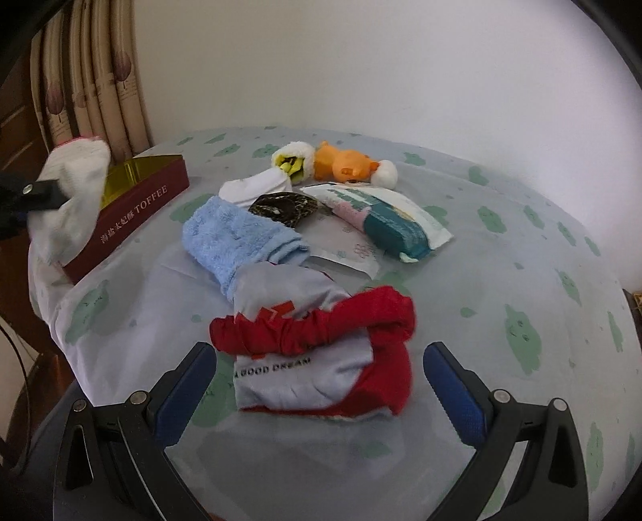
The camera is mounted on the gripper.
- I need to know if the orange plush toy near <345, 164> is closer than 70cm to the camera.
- Yes.
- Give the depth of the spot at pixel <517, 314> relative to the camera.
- 16.4cm.
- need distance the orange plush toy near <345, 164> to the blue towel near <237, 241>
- 17.5cm.
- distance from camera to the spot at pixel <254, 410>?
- 11.9cm.
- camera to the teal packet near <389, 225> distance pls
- 19.1cm.
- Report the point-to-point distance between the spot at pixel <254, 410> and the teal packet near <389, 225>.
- 16.3cm.
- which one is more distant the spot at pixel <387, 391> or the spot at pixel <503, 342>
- The spot at pixel <503, 342>.
